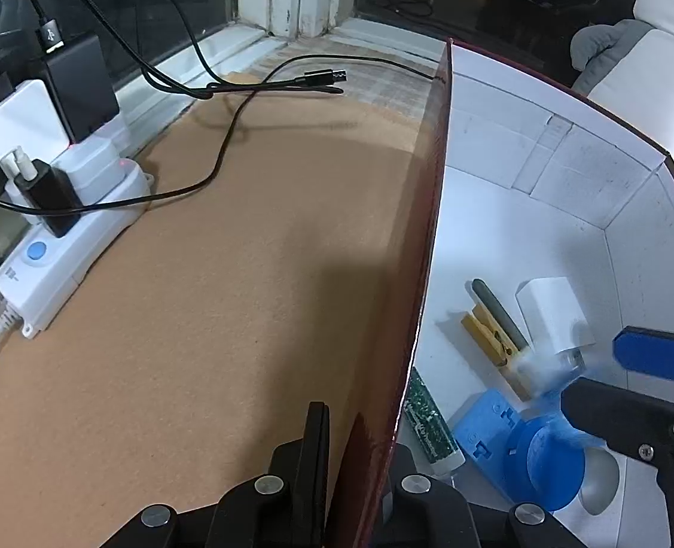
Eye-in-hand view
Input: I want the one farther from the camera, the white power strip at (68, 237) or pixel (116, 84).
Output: pixel (116, 84)
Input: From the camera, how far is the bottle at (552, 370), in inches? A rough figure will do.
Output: 7 inches
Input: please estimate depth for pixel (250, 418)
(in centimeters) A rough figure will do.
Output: 16 centimeters
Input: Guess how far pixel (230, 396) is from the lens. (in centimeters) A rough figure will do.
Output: 16 centimeters
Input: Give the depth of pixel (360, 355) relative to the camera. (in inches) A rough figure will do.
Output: 7 inches
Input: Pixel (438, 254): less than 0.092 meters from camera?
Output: no
